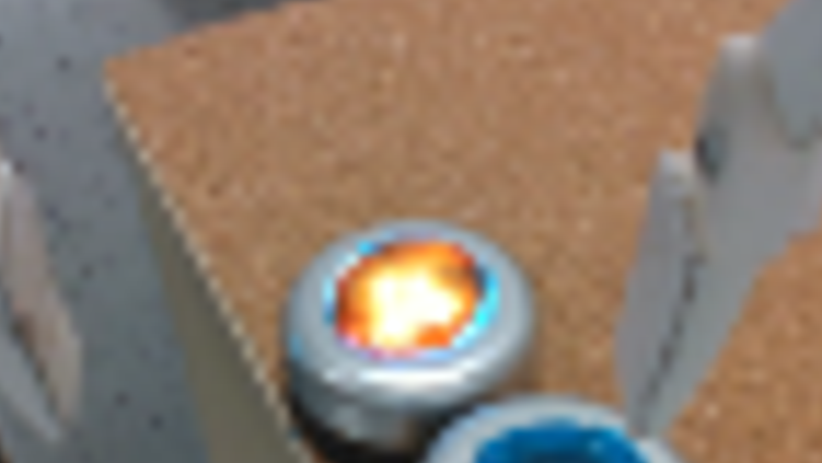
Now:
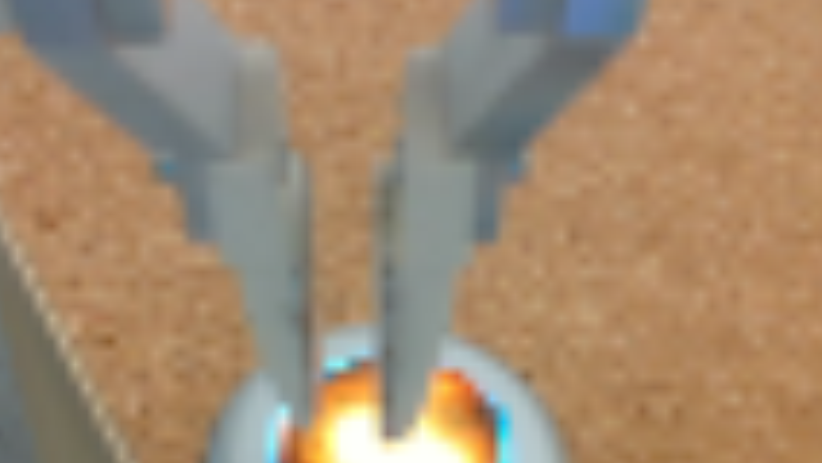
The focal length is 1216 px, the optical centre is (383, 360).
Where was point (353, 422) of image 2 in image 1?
[382, 280]
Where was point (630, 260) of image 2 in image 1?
[623, 191]
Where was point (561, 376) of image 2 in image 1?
[560, 272]
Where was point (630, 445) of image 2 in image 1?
[606, 318]
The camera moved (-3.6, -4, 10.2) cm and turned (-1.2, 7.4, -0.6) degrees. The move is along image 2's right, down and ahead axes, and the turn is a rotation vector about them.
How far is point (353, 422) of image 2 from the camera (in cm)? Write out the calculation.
Same point in image 1: (382, 280)
Lens distortion: small
Corrected for the turn = (382, 280) rotated by (1.2, -7.4, 0.6) degrees = (225, 253)
Parallax in y = 253 - 422 = -169 px
Pixels from centre = 253 - 360 = -107 px
Depth = (focal length * move down - pixels from centre * move ahead) / parallax = (1216 * (-4) - (-107) * 10.2) / (-169) = (-4864 - (-1091.4)) / (-169) = -3772.6 / (-169) = 22.3 cm
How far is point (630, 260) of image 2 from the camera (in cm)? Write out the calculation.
Same point in image 1: (623, 191)
Lens distortion: small
Corrected for the turn = (623, 191) rotated by (1.2, -7.4, 0.6) degrees = (465, 170)
Parallax in x = 465 - 630 = -165 px
Pixels from centre = 465 - 383 = 82 px
Depth = (focal length * move right - pixels from centre * move ahead) / parallax = (1216 * (-3.6) - 82 * 10.2) / (-165) = (-4377.6 - 836.4) / (-165) = -5214 / (-165) = 31.6 cm
